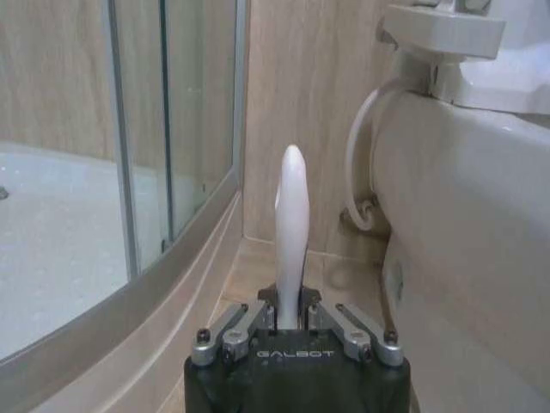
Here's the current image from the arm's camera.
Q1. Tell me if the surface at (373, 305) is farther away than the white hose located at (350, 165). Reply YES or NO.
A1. YES

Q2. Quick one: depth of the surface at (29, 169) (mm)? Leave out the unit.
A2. 863

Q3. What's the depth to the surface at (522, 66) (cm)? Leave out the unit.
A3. 36.4

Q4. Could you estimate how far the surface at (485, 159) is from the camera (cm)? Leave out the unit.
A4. 30.4

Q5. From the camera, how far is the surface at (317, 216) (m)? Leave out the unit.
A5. 0.862

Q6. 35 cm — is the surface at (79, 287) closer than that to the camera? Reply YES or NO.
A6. NO

